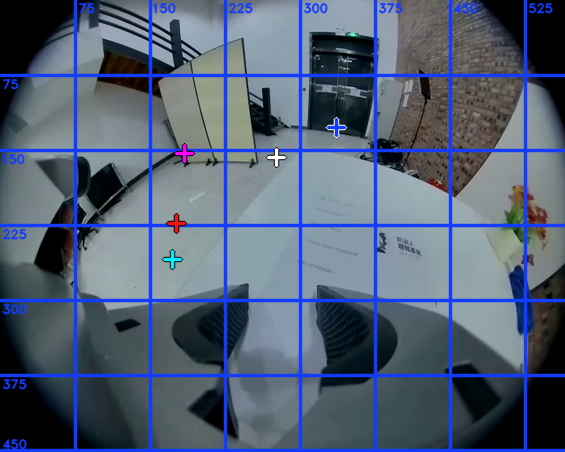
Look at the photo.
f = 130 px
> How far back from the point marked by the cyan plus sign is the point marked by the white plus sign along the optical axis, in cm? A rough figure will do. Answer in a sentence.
The point marked by the white plus sign sits deeper in the scene than the point marked by the cyan plus sign, by 130 centimeters.
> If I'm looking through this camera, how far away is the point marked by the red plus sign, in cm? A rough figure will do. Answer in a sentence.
The camera sees the point marked by the red plus sign at a depth of 124 centimeters.
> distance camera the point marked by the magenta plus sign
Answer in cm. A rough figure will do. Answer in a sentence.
The camera sees the point marked by the magenta plus sign at a depth of 223 centimeters.
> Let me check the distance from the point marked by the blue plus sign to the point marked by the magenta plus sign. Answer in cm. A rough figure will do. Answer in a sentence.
The point marked by the blue plus sign and the point marked by the magenta plus sign sit about 448 centimeters from each other.
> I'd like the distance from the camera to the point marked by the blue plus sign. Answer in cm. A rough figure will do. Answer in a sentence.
From the viewpoint of this photo, the point marked by the blue plus sign is 370 centimeters away.
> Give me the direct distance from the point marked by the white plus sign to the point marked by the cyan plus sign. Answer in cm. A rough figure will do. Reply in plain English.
Straight-line distance, the point marked by the white plus sign to the point marked by the cyan plus sign: 217 centimeters.
